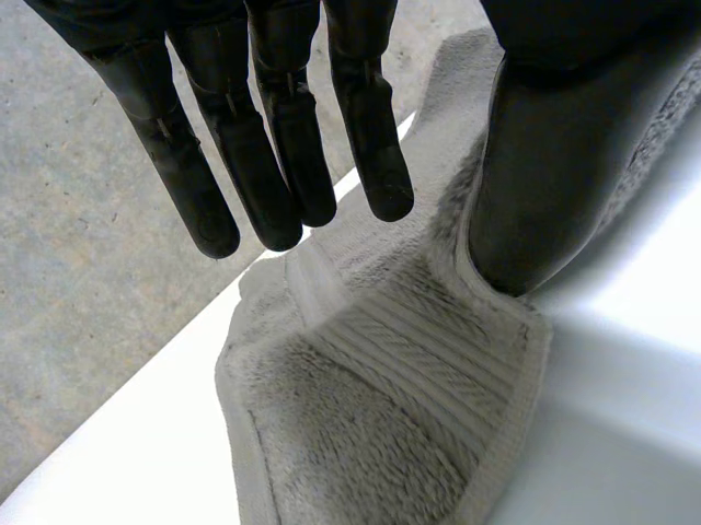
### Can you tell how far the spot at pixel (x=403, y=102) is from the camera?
66 centimetres

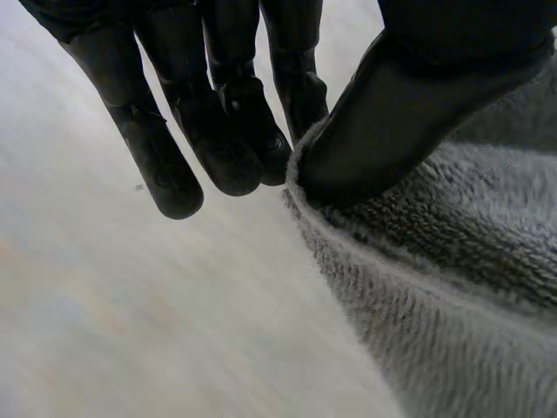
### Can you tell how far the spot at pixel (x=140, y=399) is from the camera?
43 centimetres

